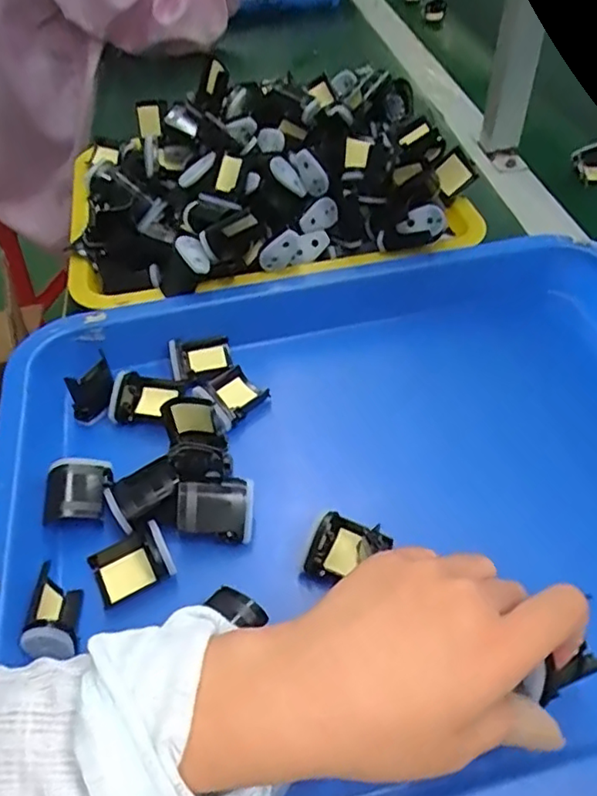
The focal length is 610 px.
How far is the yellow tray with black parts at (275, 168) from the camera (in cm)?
50.9
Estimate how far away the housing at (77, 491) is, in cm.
35.3
